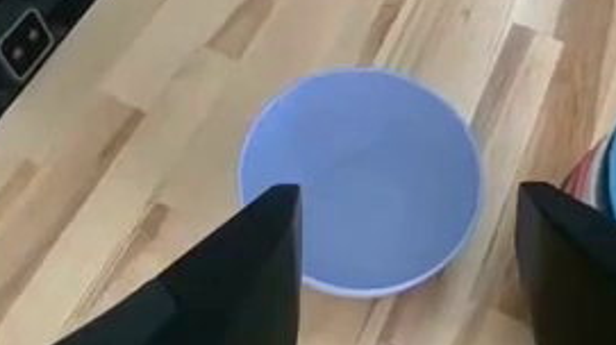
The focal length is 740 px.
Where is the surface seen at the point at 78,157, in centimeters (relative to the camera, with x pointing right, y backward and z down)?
(-16.3, -53.7, -1.2)

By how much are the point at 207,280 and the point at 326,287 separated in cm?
35.2

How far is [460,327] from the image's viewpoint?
1.584 ft

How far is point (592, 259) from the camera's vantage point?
7.9 centimetres

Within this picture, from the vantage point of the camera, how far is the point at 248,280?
76mm

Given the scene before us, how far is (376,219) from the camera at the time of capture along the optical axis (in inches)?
19.05

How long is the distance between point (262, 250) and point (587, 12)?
58.0 centimetres

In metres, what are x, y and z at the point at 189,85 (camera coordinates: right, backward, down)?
(-0.089, -0.562, -0.068)

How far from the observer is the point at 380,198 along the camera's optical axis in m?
0.489

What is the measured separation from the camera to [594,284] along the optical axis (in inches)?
3.11

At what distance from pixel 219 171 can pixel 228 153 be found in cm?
1.5

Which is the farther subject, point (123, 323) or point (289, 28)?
point (289, 28)

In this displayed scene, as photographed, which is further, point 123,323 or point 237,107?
point 237,107

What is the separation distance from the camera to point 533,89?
1.839 ft

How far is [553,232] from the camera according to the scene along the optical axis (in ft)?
0.291

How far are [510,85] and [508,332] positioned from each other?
19.0cm

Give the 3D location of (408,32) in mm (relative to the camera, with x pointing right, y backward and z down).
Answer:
(81, -583, -113)

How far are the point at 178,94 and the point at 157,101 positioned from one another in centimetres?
1.6

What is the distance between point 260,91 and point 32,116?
0.550ft

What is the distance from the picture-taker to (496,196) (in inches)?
20.55
